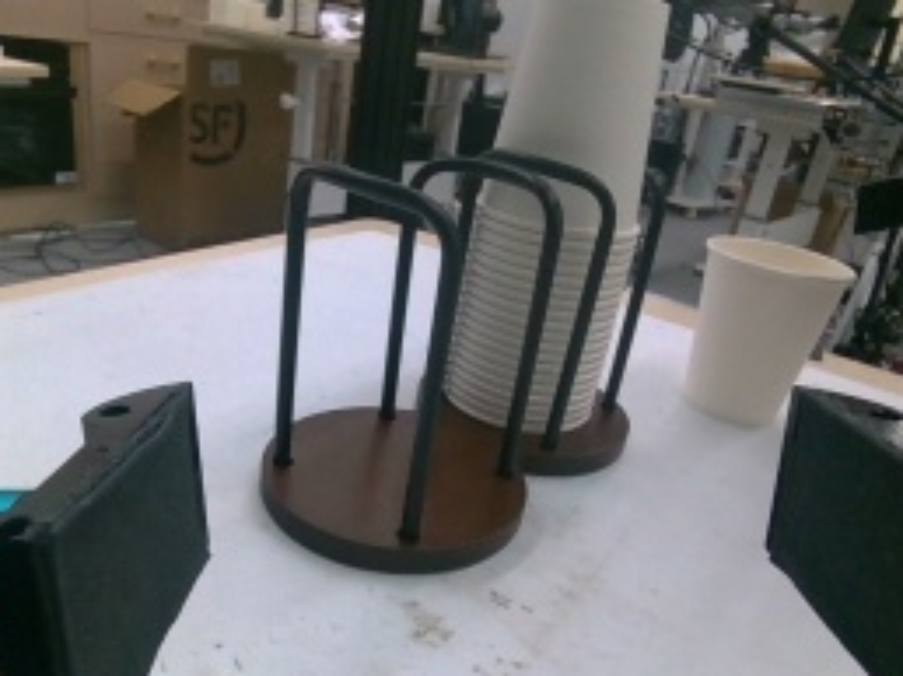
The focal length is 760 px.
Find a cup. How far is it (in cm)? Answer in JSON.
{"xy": [771, 285], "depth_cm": 38.8}
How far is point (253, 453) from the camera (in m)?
0.329
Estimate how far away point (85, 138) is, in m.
2.687
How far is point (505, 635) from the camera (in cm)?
25.0
